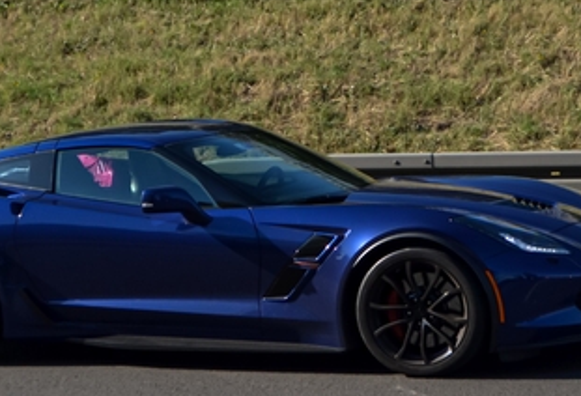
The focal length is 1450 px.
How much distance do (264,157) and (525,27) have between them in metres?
8.40

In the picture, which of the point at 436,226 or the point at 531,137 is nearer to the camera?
the point at 436,226

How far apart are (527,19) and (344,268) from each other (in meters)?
9.29

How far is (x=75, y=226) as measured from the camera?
7444mm

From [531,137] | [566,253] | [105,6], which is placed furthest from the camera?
[105,6]

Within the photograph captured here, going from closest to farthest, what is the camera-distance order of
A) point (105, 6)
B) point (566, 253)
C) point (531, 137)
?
point (566, 253) → point (531, 137) → point (105, 6)

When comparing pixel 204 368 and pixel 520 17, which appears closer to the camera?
pixel 204 368

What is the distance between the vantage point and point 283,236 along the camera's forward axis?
7025 millimetres

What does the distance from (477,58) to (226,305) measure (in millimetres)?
8572

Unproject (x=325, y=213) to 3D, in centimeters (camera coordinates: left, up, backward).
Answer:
(-17, -8, -704)

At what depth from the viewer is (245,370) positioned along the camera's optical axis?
292 inches

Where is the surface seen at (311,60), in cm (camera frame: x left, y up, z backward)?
(-22, 148, -1576)

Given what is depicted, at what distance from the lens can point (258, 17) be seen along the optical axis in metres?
16.9

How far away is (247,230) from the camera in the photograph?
7099 mm

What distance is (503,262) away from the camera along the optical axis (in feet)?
21.7

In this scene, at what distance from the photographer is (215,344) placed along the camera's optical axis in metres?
7.19

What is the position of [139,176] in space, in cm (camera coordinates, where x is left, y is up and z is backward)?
(77, 11, -748)

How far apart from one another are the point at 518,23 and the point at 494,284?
936cm

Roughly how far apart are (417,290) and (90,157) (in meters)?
1.95

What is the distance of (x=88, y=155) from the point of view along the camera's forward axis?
25.1ft

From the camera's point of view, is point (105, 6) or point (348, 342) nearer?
point (348, 342)

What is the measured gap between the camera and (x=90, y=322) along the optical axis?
24.4ft

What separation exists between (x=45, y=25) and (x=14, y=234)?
10.6 metres
